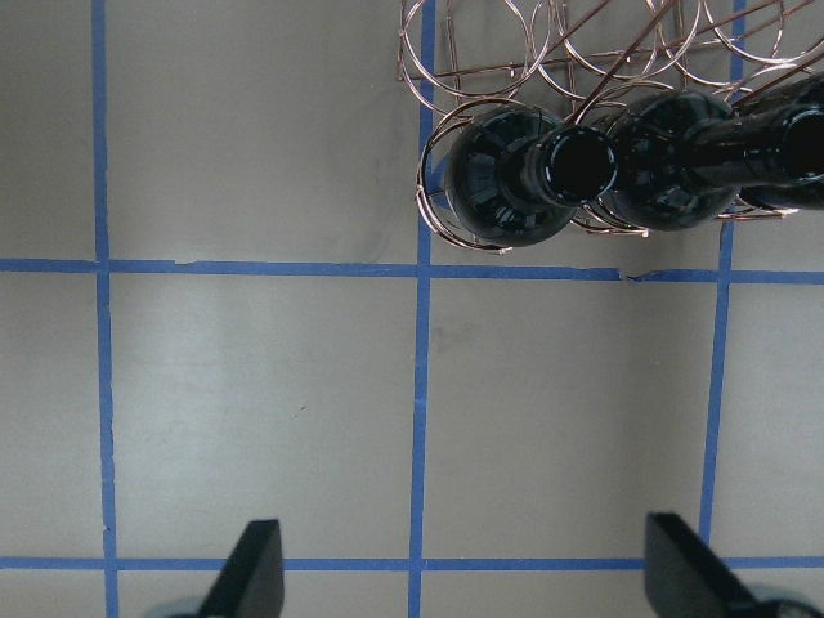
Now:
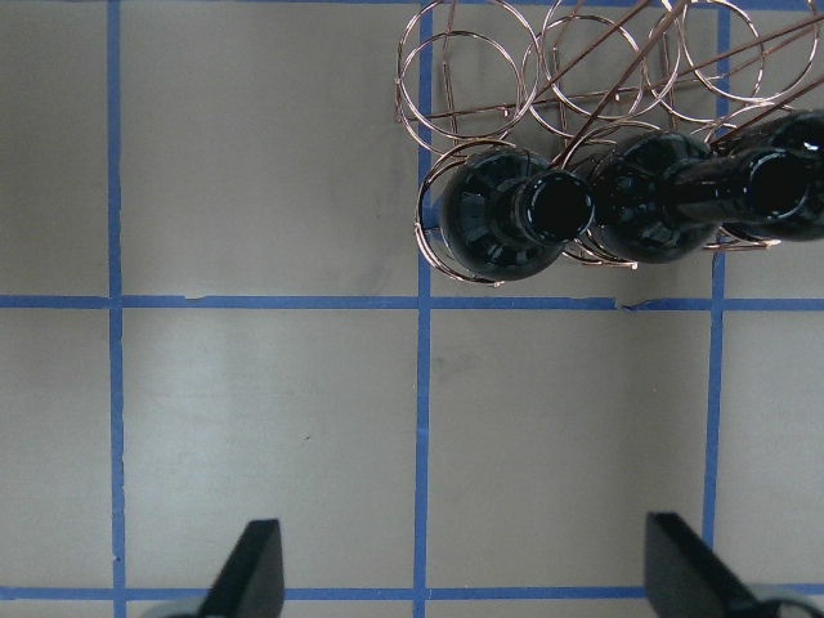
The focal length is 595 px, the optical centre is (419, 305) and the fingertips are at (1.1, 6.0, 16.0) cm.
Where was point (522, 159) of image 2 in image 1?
[533, 116]
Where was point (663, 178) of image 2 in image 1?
[683, 139]
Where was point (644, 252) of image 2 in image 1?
[656, 219]
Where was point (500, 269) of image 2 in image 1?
[507, 234]
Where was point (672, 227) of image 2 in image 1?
[691, 191]
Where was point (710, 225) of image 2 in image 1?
[730, 190]
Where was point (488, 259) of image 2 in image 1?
[495, 223]
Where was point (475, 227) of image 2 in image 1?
[483, 189]
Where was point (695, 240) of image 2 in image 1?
[712, 206]
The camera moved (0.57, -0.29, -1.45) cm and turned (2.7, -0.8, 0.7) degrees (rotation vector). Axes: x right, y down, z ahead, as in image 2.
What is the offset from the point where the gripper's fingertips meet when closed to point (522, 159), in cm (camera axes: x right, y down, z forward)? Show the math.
In image 1: (533, 116)
Lens distortion: small
With the camera's turn undone = (533, 116) rotated by (-2.7, 0.8, -0.7) degrees = (538, 145)
Shift in x = 538 - 522 = 16 px
Pixels from centre = 538 - 419 = 119 px
Depth = (focal length * move right - pixels from centre * move ahead) / shift = (595 * 0.57 - 119 * (-1.45)) / 16 = (339.15 - (-172.55)) / 16 = 511.7 / 16 = 32.0 cm
Right of the camera = (x - centre x) * depth / focal length = (522 - 419) * 32.0 / 595 = 5.5 cm
Down from the camera = (y - centre y) * depth / focal length = (159 - 305) * 32.0 / 595 = -7.9 cm
Offset = (right, down, depth) - fingertips = (5.5, -7.9, 32.0) - (1.1, 6.0, 16.0) = (4.4, -13.9, 16.0) cm
Between the fingers? no
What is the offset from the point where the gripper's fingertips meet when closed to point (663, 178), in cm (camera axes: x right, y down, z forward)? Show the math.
In image 1: (683, 139)
Lens distortion: small
With the camera's turn undone = (683, 139) rotated by (-2.7, 0.8, -0.7) degrees = (688, 165)
Shift in x = 688 - 663 = 25 px
Pixels from centre = 688 - 419 = 269 px
Depth = (focal length * move right - pixels from centre * move ahead) / shift = (595 * 0.57 - 269 * (-1.45)) / 25 = (339.15 - (-390.05)) / 25 = 729.2 / 25 = 29.2 cm
Right of the camera = (x - centre x) * depth / focal length = (663 - 419) * 29.2 / 595 = 12.0 cm
Down from the camera = (y - centre y) * depth / focal length = (178 - 305) * 29.2 / 595 = -6.2 cm
Offset = (right, down, depth) - fingertips = (12.0, -6.2, 29.2) - (1.1, 6.0, 16.0) = (10.9, -12.2, 13.2) cm
Between the fingers? no
